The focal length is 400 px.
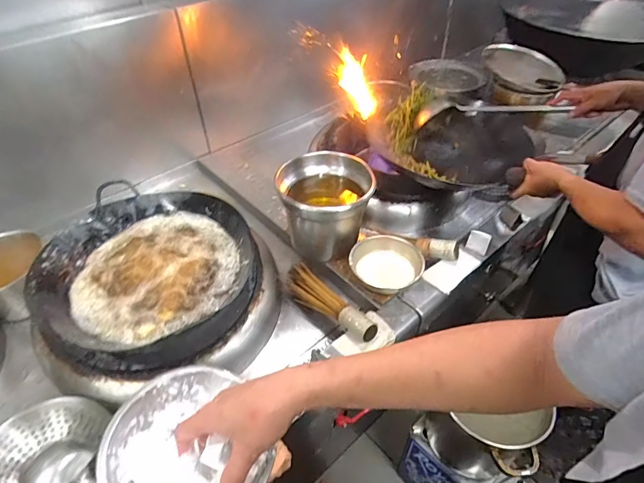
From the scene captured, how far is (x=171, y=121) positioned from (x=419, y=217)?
2.706 ft

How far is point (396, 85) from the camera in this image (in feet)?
5.003

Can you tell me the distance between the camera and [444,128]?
46.18 inches

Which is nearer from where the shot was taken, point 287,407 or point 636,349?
point 636,349

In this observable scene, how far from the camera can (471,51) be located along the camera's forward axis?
78.27 inches

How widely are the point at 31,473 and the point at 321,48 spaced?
1.043m

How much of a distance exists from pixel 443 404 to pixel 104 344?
1.960ft

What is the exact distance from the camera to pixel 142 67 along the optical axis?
1.129 meters

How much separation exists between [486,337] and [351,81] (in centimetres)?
83.4

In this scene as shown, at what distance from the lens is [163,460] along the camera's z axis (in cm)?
44.5

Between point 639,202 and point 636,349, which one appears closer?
point 636,349

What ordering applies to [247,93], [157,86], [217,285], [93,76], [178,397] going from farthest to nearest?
[247,93], [157,86], [93,76], [217,285], [178,397]

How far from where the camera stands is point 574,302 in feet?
5.485

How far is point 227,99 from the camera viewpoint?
1.498 meters

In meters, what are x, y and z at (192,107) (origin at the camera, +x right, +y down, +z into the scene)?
(-0.422, -0.435, 1.312)

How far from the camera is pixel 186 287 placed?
0.832m

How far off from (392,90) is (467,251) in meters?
0.807

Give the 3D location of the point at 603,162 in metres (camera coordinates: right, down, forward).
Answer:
(0.581, -0.163, 0.832)

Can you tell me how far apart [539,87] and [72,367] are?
1528mm

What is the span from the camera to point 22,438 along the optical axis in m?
0.716

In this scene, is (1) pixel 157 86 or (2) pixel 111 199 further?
(1) pixel 157 86

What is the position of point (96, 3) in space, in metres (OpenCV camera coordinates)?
(-0.641, -0.676, 1.146)

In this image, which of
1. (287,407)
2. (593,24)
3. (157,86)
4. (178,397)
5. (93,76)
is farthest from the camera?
(593,24)
